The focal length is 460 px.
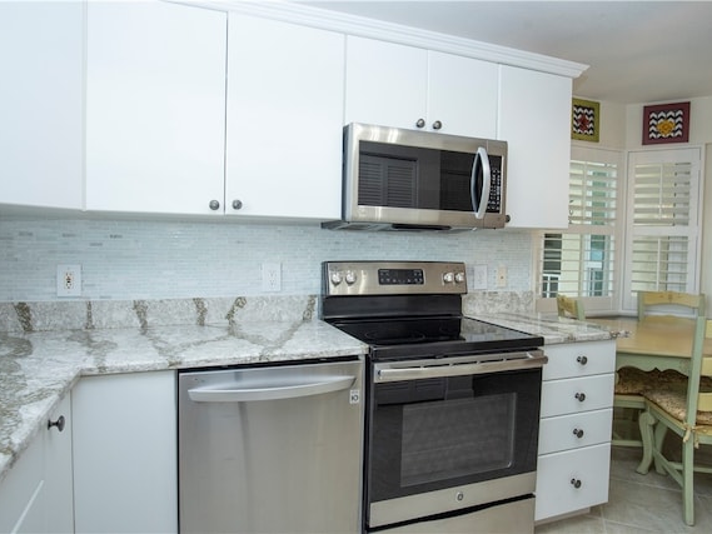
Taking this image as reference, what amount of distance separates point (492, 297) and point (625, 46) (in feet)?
4.53

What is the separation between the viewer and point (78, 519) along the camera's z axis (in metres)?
1.28

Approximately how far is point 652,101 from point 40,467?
3.84 meters

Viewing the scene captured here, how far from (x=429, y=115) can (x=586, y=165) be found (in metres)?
1.76

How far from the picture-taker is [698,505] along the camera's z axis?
2240 mm

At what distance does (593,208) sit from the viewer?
3179 mm

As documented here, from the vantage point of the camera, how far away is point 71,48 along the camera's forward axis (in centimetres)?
138

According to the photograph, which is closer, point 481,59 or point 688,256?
point 481,59

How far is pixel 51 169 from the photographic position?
4.43 ft

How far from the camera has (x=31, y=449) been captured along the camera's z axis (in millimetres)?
957

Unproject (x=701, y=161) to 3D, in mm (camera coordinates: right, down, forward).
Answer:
(2350, -715, 3161)

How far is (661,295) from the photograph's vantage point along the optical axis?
311cm

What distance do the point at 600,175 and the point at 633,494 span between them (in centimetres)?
200

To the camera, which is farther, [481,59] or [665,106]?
[665,106]

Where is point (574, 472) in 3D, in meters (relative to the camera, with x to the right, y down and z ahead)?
(0.94, 0.88, 1.98)

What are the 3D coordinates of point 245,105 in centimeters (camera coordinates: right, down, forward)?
(-40, -58, 165)

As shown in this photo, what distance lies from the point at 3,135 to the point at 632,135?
11.8ft

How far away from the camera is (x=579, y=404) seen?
1.97m

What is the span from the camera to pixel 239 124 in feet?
5.38

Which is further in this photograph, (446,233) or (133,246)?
(446,233)

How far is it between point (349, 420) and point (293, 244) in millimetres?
852

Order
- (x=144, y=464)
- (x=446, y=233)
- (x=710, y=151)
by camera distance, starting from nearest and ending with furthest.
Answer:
(x=144, y=464)
(x=446, y=233)
(x=710, y=151)

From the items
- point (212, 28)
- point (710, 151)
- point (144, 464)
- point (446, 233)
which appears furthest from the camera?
point (710, 151)
